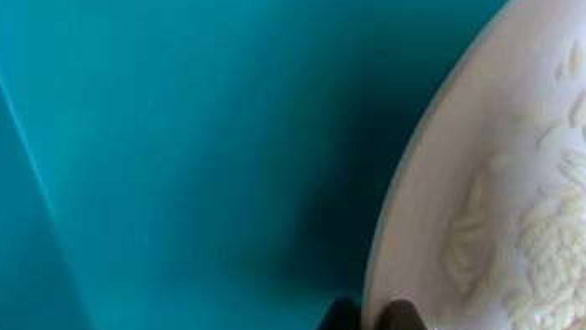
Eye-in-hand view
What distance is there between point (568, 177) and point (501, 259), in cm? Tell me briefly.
Just about 1.9 cm.
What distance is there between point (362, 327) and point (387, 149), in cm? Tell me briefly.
Just about 3.4 cm.
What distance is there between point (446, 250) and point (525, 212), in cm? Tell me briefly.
Just about 1.5 cm.
